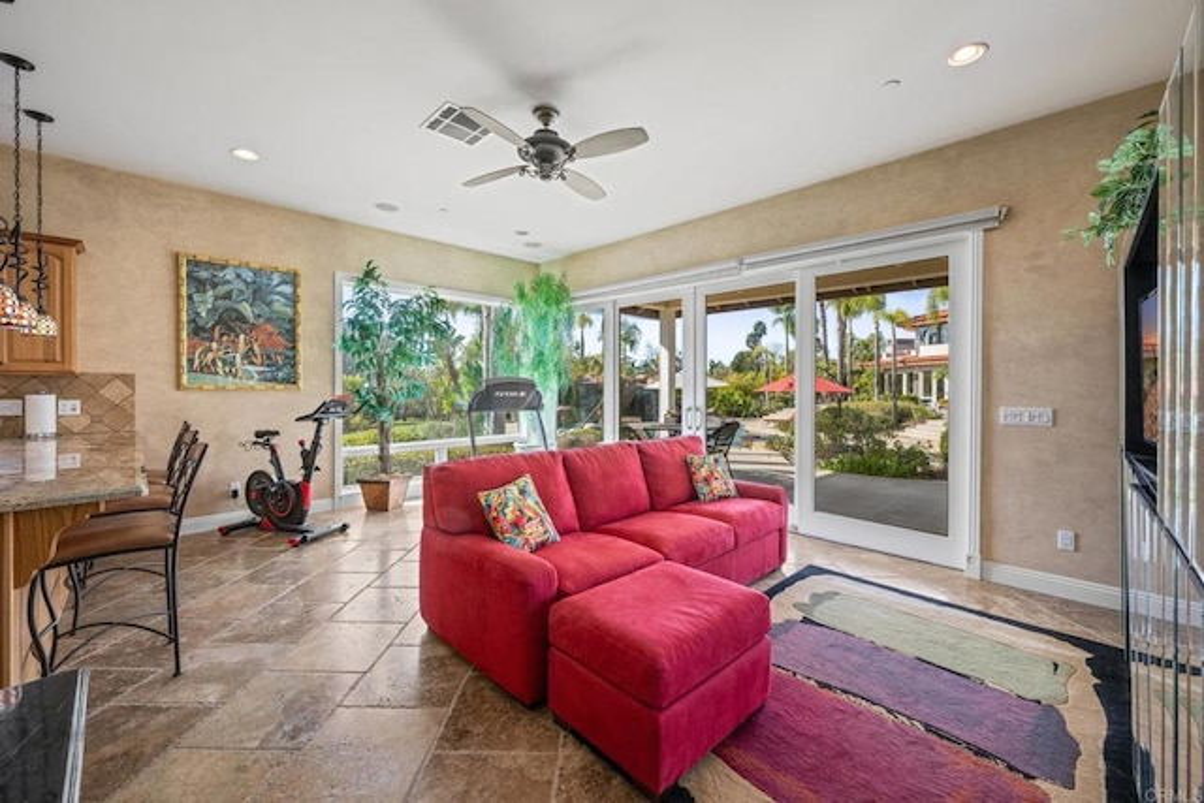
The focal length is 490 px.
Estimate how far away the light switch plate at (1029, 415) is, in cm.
331.1
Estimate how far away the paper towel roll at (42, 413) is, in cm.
354.9
